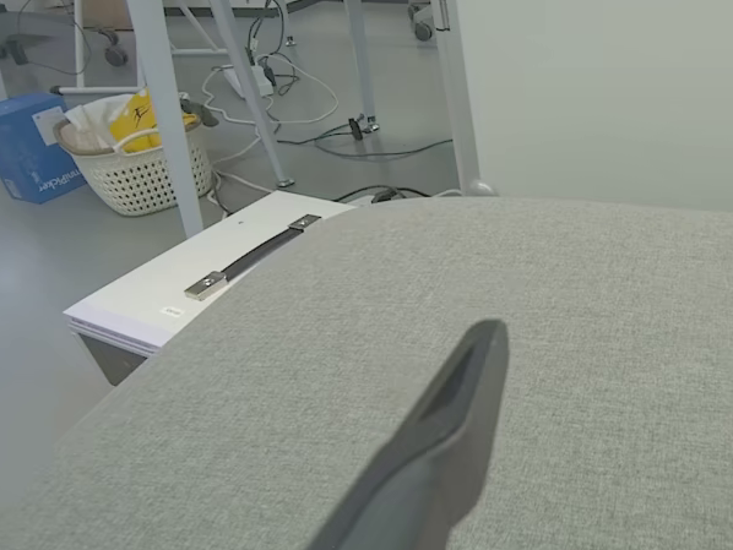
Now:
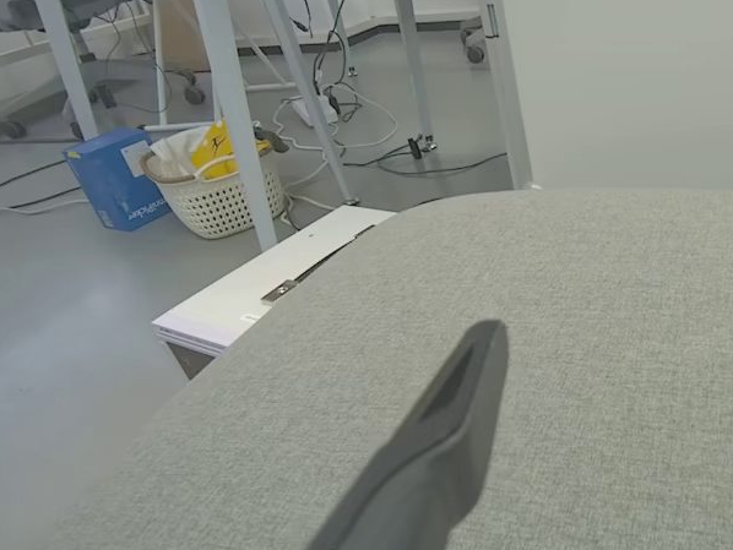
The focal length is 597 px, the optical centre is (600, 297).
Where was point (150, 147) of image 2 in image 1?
[64, 114]
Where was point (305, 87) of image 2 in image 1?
[238, 55]
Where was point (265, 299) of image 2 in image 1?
[188, 291]
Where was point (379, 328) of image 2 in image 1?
[314, 351]
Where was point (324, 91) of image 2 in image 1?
[258, 61]
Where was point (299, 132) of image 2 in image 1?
[230, 104]
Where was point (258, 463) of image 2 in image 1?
[179, 502]
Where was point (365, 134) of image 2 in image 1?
[303, 110]
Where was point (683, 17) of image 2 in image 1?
[639, 26]
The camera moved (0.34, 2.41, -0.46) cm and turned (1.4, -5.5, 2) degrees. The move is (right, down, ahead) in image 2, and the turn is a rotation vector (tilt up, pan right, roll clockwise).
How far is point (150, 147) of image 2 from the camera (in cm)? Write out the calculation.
Match in image 1: (64, 114)
Lens distortion: too large to triangulate
Depth by eye ≈ 142.6 cm
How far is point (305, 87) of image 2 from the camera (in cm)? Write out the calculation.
Match in image 1: (238, 55)
Lens distortion: small
Without the rotation = (238, 55) rotated by (-1.4, 5.5, -2) degrees = (308, 95)
Parallax in y = 95 − 87 = 8 px, too small to triangulate
Depth by eye ≈ 127.3 cm
